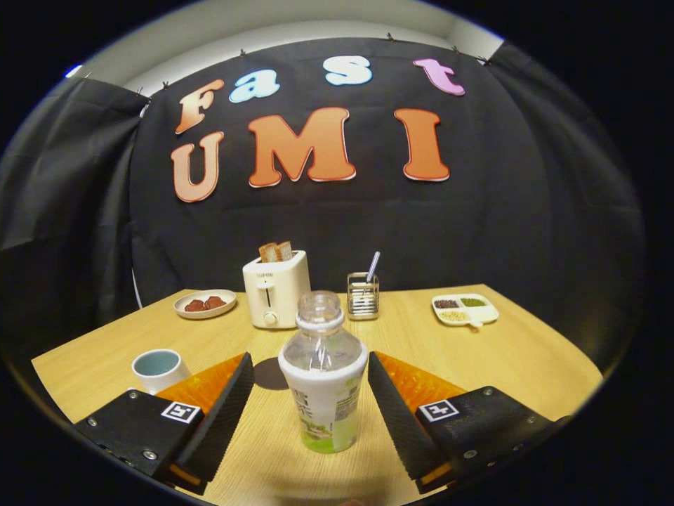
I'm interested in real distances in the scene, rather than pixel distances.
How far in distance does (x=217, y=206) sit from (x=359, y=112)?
1.953 ft

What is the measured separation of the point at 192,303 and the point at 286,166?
0.534m

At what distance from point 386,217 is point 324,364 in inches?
22.60

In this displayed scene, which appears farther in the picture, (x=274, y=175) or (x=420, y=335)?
(x=274, y=175)

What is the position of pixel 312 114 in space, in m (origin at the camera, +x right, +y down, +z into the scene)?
(-0.065, -0.511, 0.613)

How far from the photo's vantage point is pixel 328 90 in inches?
23.56

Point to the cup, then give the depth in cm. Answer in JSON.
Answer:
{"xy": [159, 367], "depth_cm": 19.3}

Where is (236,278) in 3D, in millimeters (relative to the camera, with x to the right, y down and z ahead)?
(-343, 100, 736)

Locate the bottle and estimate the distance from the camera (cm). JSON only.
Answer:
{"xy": [324, 372], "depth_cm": 12.0}

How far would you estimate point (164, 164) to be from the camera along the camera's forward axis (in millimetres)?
720

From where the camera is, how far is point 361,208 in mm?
646

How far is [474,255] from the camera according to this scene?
0.635 meters

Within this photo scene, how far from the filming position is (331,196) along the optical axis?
64.9 cm

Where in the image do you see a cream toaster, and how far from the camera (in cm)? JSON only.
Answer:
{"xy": [274, 289], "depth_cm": 42.7}

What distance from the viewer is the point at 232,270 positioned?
0.733 m

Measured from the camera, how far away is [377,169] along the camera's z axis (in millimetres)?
624

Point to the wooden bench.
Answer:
(510, 352)

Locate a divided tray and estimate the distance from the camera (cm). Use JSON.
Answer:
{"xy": [464, 310], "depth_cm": 44.7}

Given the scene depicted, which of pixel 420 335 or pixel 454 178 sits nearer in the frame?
pixel 420 335

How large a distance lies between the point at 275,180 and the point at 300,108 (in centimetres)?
31.1

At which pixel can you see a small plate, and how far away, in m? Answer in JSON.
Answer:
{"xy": [204, 303], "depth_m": 0.528}

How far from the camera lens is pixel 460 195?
611 millimetres

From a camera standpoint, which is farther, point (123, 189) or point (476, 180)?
point (123, 189)
